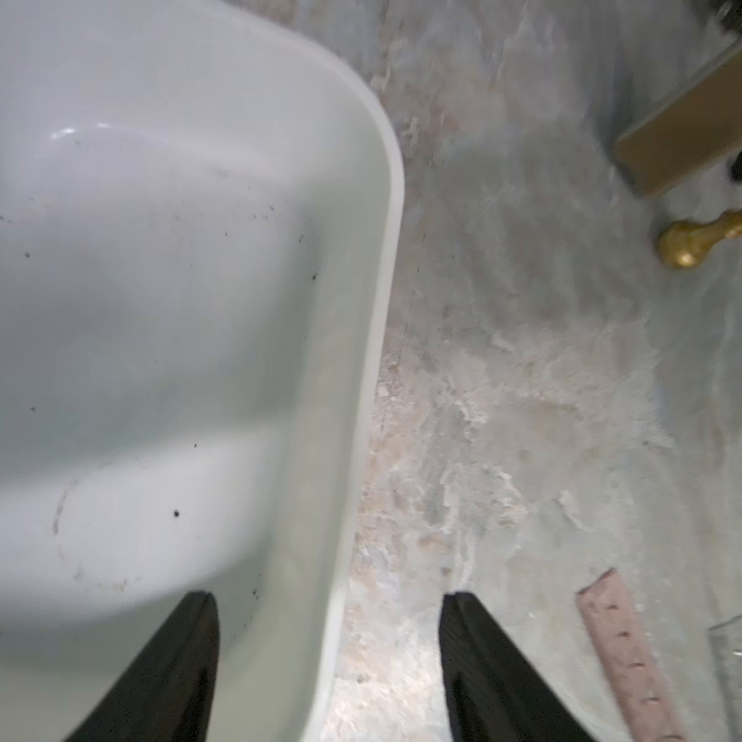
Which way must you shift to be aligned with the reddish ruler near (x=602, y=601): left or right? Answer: Right, no doubt.
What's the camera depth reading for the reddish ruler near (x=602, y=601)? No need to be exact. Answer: It's about 22 cm away.
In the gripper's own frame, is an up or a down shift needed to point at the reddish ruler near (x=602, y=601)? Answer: You'd move down.
